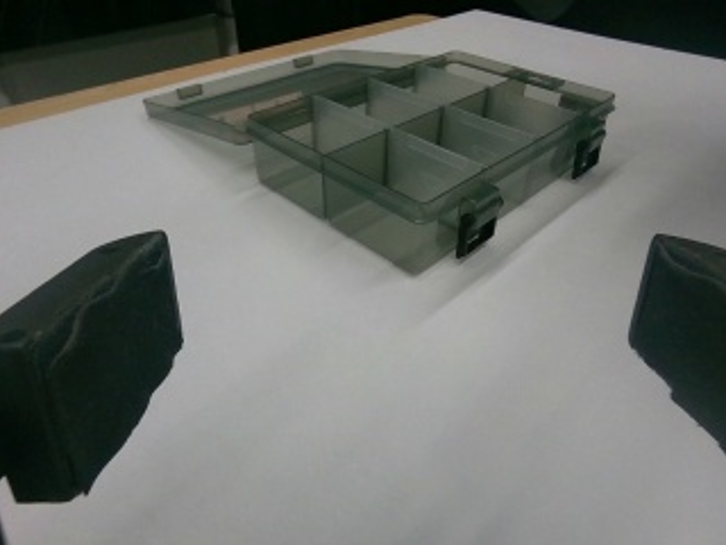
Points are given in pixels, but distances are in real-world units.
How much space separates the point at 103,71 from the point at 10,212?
1.415 meters

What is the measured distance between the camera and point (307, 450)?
0.164m

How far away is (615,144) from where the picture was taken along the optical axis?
358 mm

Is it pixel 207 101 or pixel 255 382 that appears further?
pixel 207 101

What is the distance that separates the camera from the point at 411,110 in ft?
1.016

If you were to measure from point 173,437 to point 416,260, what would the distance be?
0.420 feet

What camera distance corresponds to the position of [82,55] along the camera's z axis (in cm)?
140.8

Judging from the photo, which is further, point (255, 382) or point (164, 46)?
point (164, 46)

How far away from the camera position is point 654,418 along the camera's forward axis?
0.175 meters

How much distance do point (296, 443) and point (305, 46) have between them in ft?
1.693

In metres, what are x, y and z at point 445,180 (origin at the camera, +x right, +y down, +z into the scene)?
(0.042, -0.047, 0.251)

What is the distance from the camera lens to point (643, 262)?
0.249 metres

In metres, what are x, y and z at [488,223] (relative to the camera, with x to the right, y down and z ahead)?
(0.062, -0.024, 0.243)

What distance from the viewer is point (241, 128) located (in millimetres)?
300

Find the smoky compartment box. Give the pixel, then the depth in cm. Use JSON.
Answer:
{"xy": [434, 171], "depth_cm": 25.4}

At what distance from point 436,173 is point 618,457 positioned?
5.99 inches

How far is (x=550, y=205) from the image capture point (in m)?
0.289
